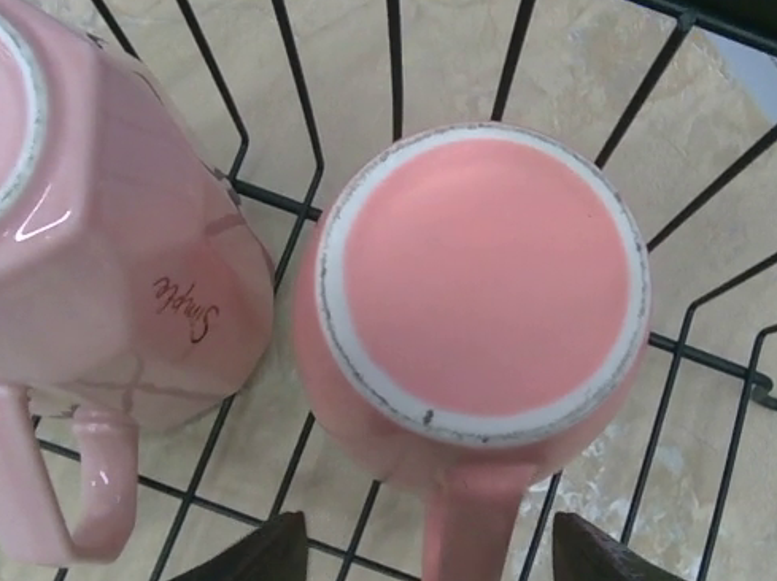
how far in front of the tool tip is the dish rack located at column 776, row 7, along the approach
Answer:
For the fingertips to be even with the dish rack located at column 776, row 7, the arm must advance 33 millimetres.
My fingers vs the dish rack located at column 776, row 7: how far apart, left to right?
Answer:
The side offset from the fingertips to the dish rack located at column 776, row 7 works out to 57 millimetres right.
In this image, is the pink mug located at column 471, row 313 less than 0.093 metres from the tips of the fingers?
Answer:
Yep
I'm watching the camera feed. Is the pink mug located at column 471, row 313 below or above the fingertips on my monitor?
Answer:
In the image, the pink mug located at column 471, row 313 is above the fingertips.
